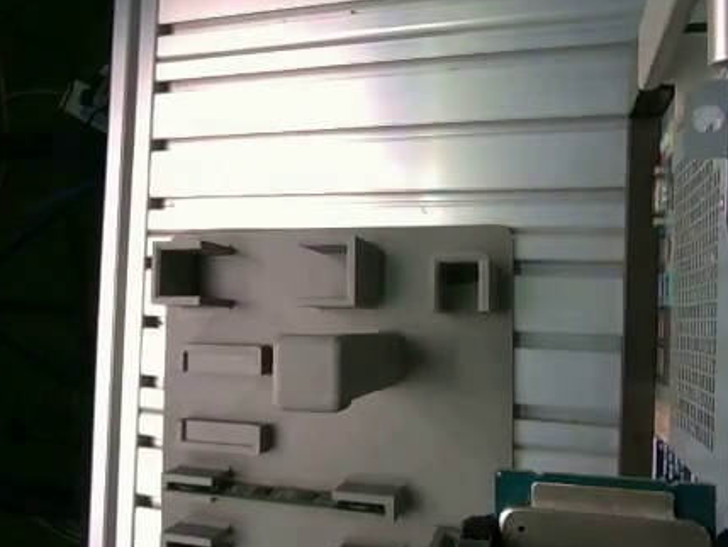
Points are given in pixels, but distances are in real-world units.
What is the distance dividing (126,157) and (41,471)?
1.15 metres

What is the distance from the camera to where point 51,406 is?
134.5 centimetres

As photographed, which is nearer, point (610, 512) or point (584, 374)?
point (610, 512)

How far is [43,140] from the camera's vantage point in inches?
54.34

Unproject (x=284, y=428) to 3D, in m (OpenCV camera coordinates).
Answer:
(-0.046, 0.089, 0.381)

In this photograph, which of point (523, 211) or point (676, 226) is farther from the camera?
point (523, 211)

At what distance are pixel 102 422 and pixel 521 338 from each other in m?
0.26

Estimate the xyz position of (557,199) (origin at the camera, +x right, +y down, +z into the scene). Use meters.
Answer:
(0.098, -0.037, 0.351)

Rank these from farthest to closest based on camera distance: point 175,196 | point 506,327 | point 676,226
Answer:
point 175,196 → point 506,327 → point 676,226

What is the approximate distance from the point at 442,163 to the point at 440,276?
7.1cm

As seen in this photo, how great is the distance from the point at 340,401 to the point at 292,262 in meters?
0.15

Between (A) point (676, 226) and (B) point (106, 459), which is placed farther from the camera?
(B) point (106, 459)

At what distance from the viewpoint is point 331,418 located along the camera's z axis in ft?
1.23

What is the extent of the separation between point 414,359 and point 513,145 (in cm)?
12.4

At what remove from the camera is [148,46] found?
0.43 metres

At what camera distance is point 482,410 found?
350mm

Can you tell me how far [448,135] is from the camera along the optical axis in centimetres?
37.3

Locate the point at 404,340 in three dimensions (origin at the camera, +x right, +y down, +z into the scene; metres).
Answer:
(0.022, 0.036, 0.366)

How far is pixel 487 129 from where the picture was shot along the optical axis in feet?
1.20

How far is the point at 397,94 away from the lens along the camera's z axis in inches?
15.16

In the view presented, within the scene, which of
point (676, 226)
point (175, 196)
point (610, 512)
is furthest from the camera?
point (175, 196)

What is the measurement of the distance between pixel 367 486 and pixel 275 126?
21.5 centimetres

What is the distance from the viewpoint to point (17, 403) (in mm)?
1372
